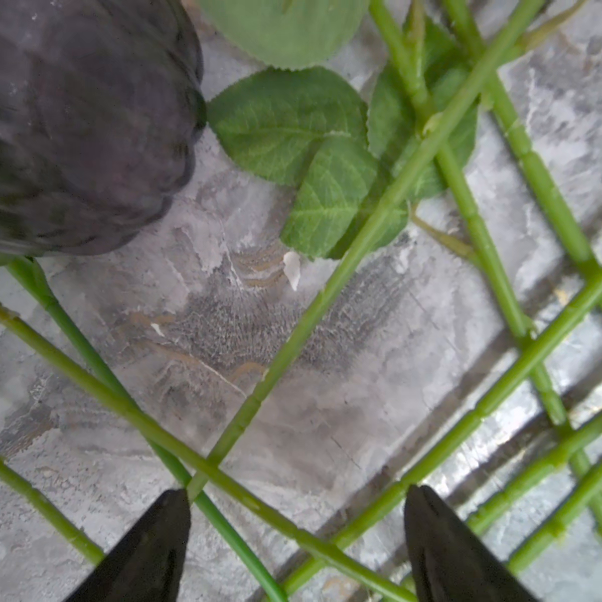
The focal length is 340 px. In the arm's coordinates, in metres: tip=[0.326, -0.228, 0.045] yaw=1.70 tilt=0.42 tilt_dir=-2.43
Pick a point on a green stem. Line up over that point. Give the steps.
Green stem: at (25, 270)
Spot straight below the gripper: (317, 440)
Error right in the picture ~ -0.109 m
Error up in the picture ~ 0.060 m
Picture right, in the arm's axes = (cos(yaw), sin(yaw)) = (cos(1.70), sin(1.70)) = (-0.129, 0.992)
Picture up, in the arm's axes = (-sin(yaw), cos(yaw)) = (-0.992, -0.129)
Move = error right * picture right + error up * picture up = -0.109 * (-0.129, 0.992) + 0.060 * (-0.992, -0.129) = (-0.045, -0.116) m
Goal = tip + move = (0.326, -0.228) + (-0.045, -0.116) = (0.281, -0.344) m
Length of the move = sqrt((-0.045)**2 + (-0.116)**2) = 0.124 m
Lined up to begin with (within 0.02 m)? 0.124 >= 0.02, so no
